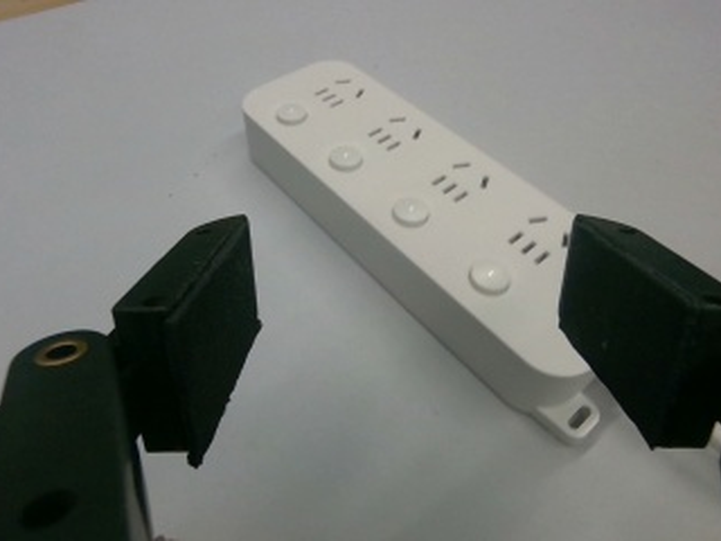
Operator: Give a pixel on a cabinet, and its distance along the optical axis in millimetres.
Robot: I can't answer that: there isn't a cabinet in the photo.
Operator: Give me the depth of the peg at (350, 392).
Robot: I don't see the peg anywhere in the frame.
